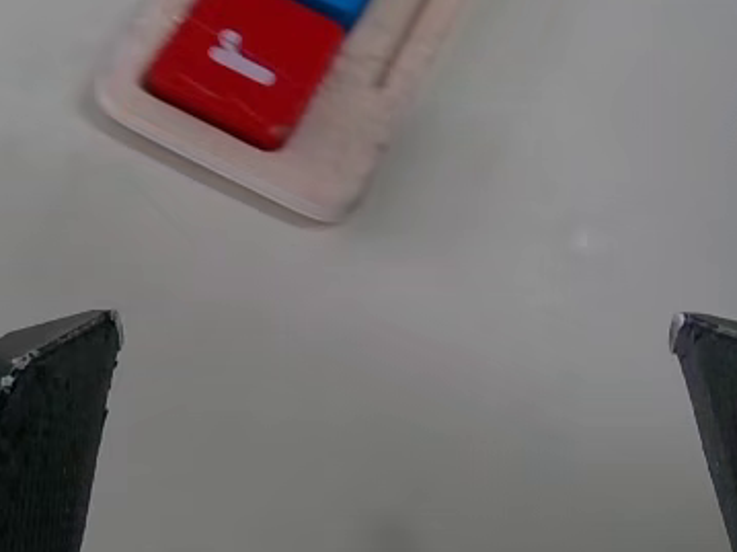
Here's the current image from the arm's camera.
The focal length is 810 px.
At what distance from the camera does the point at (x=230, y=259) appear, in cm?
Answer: ~15.7 cm
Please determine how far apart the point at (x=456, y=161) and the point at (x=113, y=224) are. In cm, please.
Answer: ~7.3 cm
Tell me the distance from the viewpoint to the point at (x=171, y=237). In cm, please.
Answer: ~15.6 cm
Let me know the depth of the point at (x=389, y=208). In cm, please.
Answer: ~16.8 cm
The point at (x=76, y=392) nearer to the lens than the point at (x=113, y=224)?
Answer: Yep
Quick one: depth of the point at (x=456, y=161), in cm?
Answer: ~17.5 cm
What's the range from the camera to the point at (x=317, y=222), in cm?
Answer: ~16.3 cm
